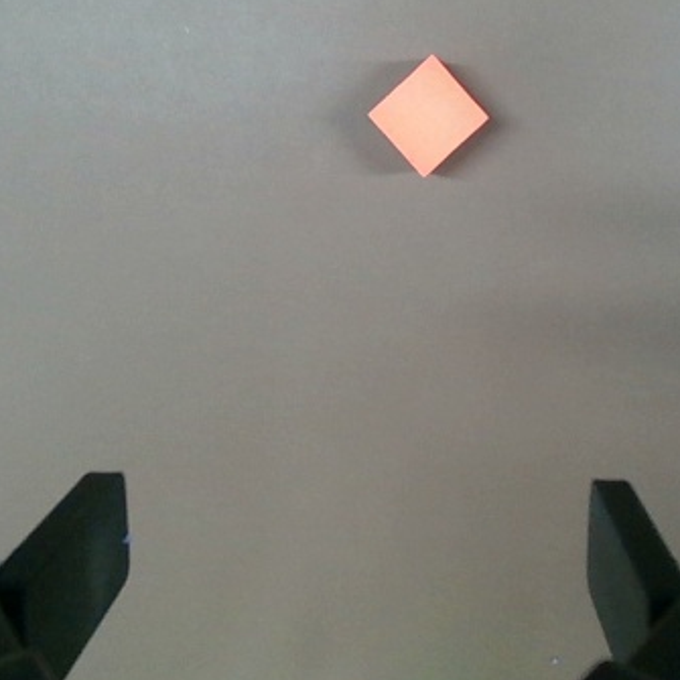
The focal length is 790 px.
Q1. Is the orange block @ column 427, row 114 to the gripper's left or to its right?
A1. right

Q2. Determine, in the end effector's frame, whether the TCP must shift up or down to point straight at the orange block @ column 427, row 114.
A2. up

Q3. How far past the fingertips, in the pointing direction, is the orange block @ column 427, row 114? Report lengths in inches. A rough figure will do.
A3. 16

